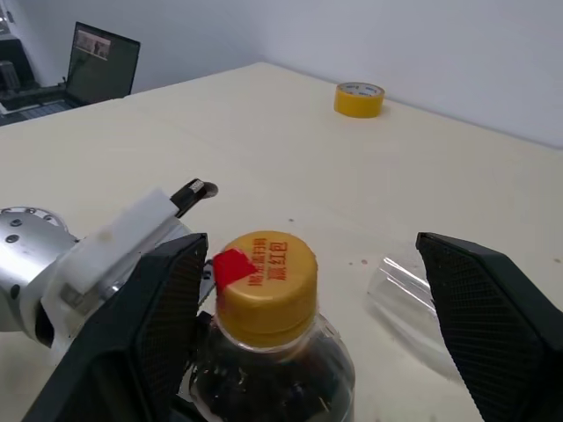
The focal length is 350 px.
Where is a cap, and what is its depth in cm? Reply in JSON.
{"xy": [266, 308], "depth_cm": 8.6}
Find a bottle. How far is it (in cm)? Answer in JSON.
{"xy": [273, 362], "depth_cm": 9.8}
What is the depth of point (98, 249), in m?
0.115
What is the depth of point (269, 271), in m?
0.093
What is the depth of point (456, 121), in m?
0.627
